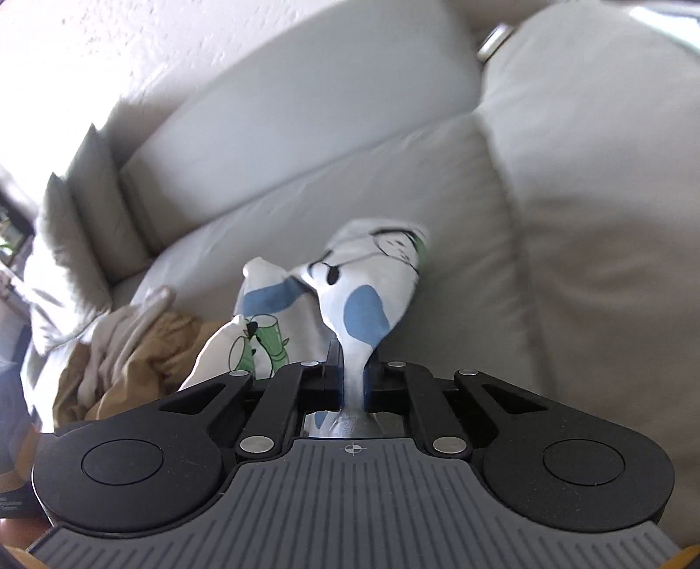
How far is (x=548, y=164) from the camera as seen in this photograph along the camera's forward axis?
25.4 centimetres

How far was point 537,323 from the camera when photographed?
0.214 m

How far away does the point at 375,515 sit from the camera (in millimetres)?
39

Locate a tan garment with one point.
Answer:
(145, 349)

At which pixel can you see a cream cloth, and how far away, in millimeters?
(127,324), 455 millimeters

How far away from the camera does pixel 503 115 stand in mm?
335

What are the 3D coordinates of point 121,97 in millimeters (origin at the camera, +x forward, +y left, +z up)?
(584, 615, 475)

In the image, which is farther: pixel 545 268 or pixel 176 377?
pixel 176 377

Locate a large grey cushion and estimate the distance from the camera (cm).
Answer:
(612, 219), 18.3 cm

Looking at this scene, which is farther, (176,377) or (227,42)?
(227,42)

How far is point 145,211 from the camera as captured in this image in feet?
2.394

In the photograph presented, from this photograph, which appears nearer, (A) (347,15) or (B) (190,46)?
(A) (347,15)

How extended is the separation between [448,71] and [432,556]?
1.668 feet

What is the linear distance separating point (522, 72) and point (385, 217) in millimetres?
268

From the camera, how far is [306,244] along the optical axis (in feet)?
1.340

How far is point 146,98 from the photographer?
59.3cm

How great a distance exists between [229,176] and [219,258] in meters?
0.190

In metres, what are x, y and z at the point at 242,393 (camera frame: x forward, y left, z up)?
(0.075, 0.029, -0.029)

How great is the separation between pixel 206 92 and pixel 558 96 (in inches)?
23.73

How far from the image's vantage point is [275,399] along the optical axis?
0.235 ft
